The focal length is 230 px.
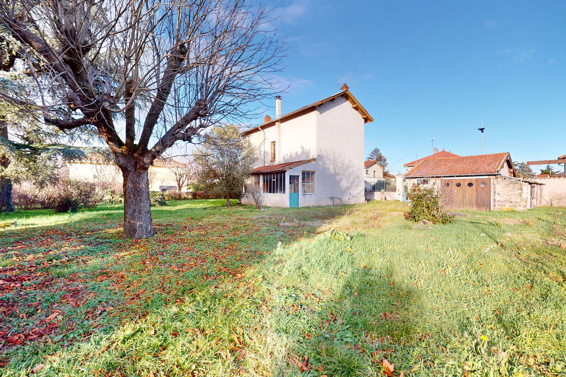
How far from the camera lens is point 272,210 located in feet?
48.6

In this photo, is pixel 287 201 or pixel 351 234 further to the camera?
pixel 287 201

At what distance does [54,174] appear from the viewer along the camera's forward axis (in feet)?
34.5

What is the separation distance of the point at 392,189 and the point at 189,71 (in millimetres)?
24081

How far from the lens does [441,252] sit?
4980 mm

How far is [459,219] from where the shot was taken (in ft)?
32.5

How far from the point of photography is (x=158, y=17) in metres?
4.57

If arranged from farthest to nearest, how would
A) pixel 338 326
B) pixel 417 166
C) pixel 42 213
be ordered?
pixel 417 166
pixel 42 213
pixel 338 326

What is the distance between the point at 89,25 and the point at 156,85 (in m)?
1.57

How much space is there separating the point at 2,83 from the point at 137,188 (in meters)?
6.10

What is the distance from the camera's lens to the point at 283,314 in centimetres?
279

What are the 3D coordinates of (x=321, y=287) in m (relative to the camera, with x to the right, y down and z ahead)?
(0.59, 1.51, 3.51)

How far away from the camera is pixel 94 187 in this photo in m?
16.5

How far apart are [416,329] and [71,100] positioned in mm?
7196

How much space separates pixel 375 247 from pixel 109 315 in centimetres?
488

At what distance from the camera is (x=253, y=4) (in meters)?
4.81

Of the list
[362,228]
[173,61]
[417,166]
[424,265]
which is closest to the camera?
[424,265]

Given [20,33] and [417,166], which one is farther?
[417,166]

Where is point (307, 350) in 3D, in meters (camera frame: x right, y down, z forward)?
(0.24, 1.59, 2.27)

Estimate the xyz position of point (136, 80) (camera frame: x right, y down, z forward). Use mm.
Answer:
(-2863, -2107, 4504)

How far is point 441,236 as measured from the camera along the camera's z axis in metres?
6.44

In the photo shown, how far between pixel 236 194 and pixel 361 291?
16.4 metres
